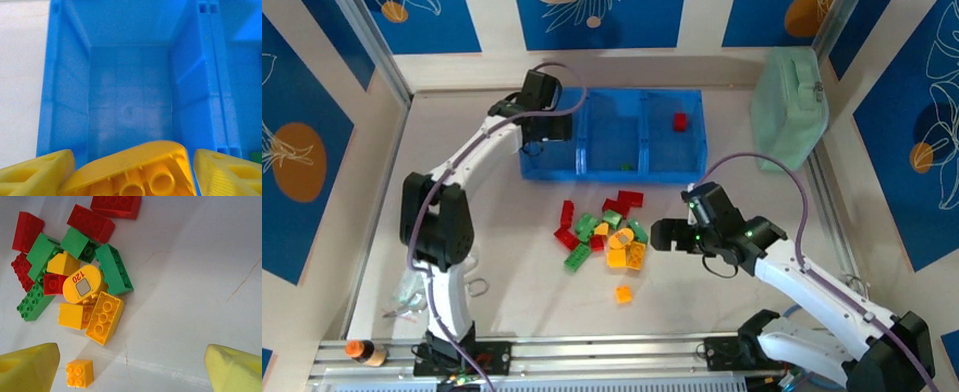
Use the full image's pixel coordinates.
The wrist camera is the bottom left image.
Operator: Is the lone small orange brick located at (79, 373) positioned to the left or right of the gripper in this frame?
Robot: left
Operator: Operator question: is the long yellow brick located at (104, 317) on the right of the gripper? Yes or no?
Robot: no
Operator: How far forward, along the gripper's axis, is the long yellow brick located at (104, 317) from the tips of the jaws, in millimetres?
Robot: 107
